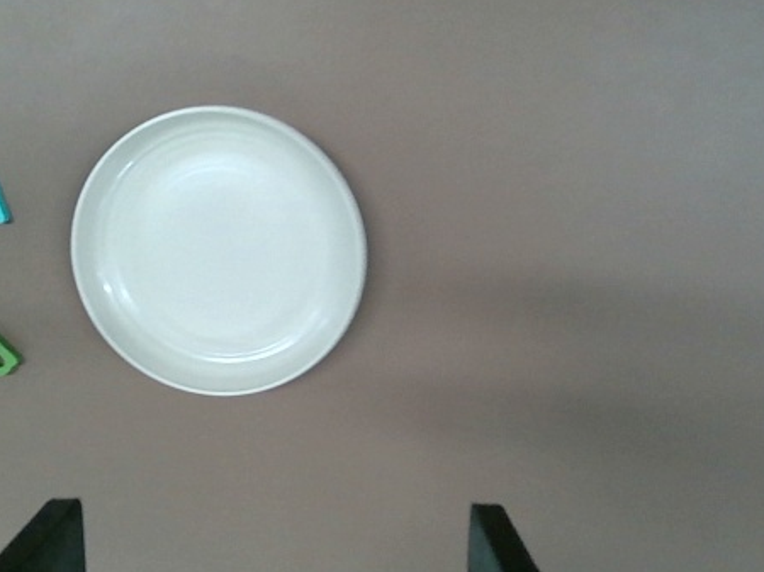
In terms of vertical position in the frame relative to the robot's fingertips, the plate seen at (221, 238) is further up.
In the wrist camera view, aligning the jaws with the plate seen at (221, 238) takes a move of 0.06 m to the left and 0.05 m up.
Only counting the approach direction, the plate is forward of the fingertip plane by 0.30 m.
